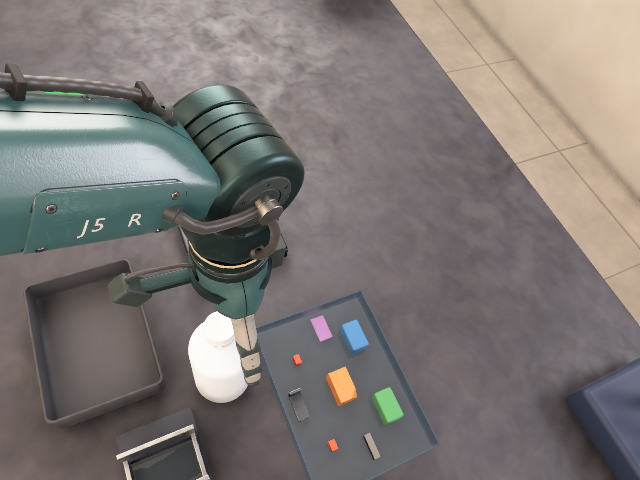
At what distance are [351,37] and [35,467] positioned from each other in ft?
3.04

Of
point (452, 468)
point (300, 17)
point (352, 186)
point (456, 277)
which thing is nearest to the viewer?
point (452, 468)

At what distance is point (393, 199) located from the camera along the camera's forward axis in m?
0.82

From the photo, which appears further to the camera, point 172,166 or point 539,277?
point 539,277

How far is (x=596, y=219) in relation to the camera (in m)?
2.03

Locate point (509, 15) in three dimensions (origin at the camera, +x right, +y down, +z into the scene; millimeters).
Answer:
(970, -1149, 2474)

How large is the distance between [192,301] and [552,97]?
2294 millimetres

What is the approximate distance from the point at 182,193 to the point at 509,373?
0.61 metres

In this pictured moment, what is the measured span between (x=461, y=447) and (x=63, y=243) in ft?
1.91

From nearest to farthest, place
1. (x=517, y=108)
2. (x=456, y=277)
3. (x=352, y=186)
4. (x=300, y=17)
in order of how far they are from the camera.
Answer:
(x=456, y=277) → (x=352, y=186) → (x=300, y=17) → (x=517, y=108)

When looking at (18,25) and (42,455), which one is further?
(18,25)

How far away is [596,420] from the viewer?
2.081 ft

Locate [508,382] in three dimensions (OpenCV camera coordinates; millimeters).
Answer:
(267, 202, 684)

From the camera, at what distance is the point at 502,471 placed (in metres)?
0.62

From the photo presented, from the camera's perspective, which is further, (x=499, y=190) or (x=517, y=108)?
(x=517, y=108)

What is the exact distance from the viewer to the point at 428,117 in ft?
3.08

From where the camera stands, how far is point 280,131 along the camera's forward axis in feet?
2.83

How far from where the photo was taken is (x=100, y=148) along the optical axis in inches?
7.50

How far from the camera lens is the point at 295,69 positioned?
3.123 ft

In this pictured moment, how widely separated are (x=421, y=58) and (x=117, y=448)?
90.6cm

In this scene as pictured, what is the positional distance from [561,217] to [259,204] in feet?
6.65

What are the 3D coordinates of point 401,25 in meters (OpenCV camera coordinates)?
(0.182, -0.480, 1.081)

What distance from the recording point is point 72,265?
67.3cm
